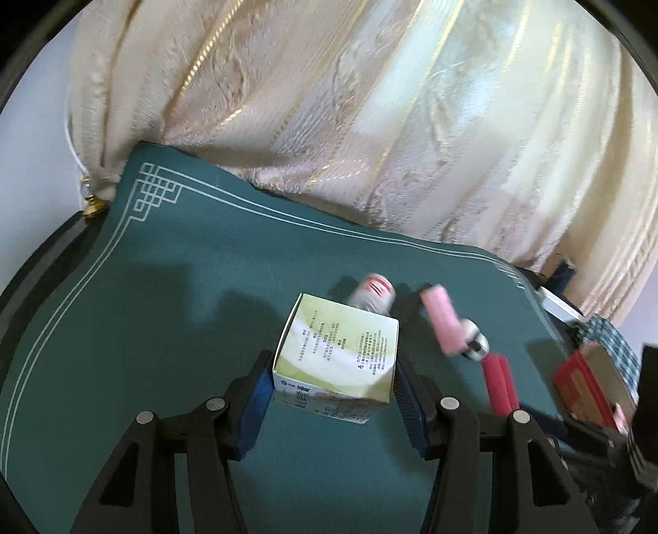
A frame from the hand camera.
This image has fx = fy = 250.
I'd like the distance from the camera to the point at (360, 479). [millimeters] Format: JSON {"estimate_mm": 137}
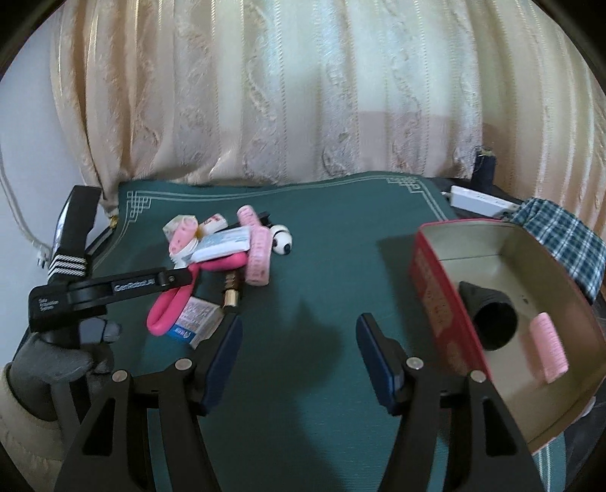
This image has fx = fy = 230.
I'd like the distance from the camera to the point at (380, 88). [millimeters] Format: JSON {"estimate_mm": 365}
